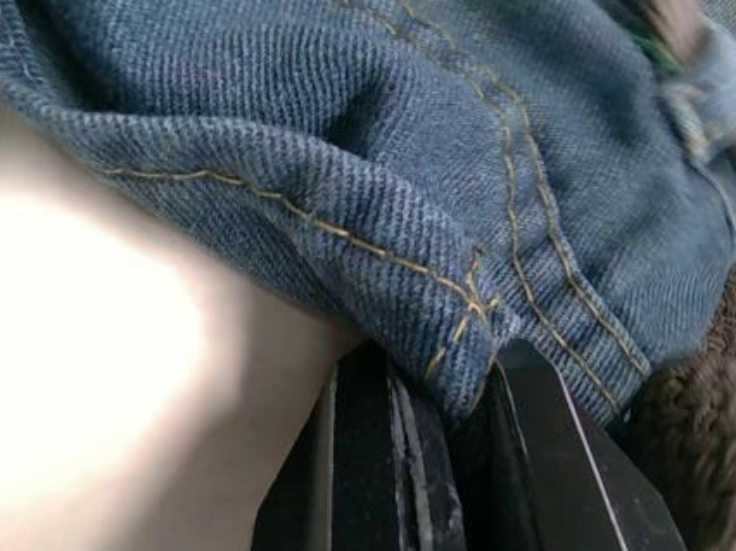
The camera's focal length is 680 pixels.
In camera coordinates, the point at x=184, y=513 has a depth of 0.083 metres.
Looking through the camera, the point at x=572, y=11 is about 0.116 metres away.
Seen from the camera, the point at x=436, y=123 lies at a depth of 0.096 metres.
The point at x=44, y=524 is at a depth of 0.076 metres.
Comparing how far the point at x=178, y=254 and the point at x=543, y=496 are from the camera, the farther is the point at x=178, y=254.
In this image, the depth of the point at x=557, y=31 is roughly 0.115 metres.
